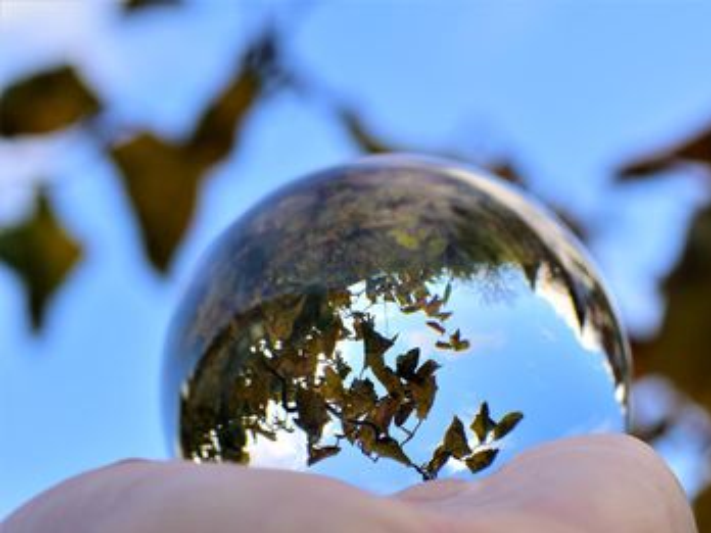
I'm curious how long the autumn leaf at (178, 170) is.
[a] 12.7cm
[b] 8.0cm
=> [b] 8.0cm
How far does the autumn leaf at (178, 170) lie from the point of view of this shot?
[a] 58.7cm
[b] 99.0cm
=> [b] 99.0cm
